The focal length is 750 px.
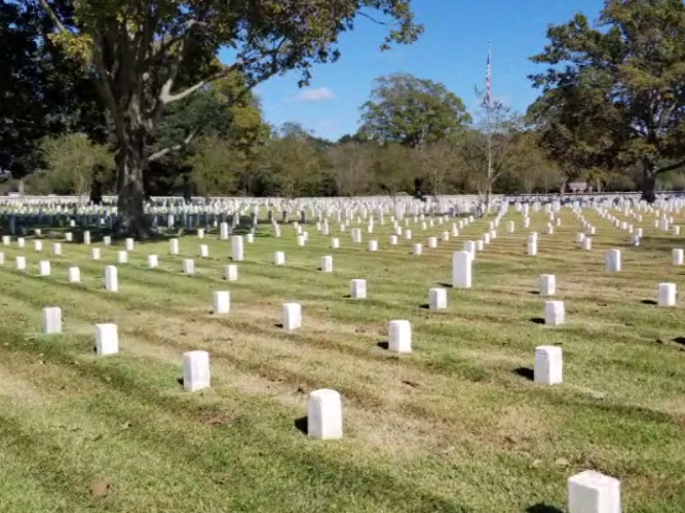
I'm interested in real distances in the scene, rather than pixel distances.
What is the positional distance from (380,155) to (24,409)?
54.6m

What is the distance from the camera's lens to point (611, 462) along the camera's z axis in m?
4.61

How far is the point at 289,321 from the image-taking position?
28.5 ft

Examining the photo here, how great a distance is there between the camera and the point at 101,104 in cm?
2766

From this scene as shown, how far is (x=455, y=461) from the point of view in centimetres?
466

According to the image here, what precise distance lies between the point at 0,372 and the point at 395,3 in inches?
721

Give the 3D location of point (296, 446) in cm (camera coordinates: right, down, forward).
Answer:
(-31, 126, 494)

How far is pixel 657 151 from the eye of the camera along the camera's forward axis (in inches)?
1918

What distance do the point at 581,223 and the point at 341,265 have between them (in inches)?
620

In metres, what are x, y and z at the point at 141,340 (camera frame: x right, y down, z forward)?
(-2.25, 0.94, 8.32)

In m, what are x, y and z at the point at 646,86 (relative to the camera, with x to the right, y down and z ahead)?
(18.27, -10.22, 45.41)

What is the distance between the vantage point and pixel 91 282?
42.7 feet

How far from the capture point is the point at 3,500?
165 inches

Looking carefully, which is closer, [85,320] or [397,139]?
[85,320]

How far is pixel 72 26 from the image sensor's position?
81.9 feet

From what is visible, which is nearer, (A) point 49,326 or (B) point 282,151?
(A) point 49,326

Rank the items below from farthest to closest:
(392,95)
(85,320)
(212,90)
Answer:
1. (392,95)
2. (212,90)
3. (85,320)

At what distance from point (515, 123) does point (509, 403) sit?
34.1 metres

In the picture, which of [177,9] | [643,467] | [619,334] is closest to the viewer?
[643,467]

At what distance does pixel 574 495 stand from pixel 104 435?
3.18 metres

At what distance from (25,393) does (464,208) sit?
37744 mm

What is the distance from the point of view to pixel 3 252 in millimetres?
18216

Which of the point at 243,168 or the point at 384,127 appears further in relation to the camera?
the point at 384,127
